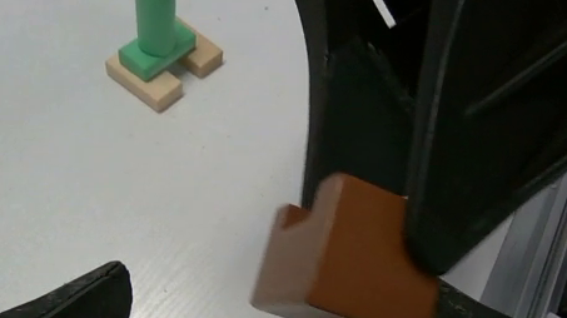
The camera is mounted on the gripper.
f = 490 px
Input: Moving at the same steady speed straight from the camera, which could the gripper reach first, the dark brown block at column 341, row 274 or the tan block at column 204, row 59?
Output: The dark brown block.
Input: Someone behind the camera has a finger on the tan block at column 204, row 59. Should I tell them to slide it left or right to reach the dark brown block at column 341, row 274?
Output: Right.
Input: In a camera frame with z pointing forward, is the z-offset from the dark brown block at column 341, row 274 to the green peg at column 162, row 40 negative or positive?
Output: Positive.
Input: Plotting raw top-origin pixel (x, y) centers on a standard y-up chart, which point sits nearer the chart's top, the dark brown block at column 341, row 274 or the green peg?
Output: The dark brown block.
Input: If paper is unrolled rightward across the image from beyond both, which of the tan block at column 204, row 59 or the dark brown block at column 341, row 274 vanishes under it second?
Output: The dark brown block.
Input: If a hand at the photo's centre retreats from the green peg, does it go left or right?
Output: Right.
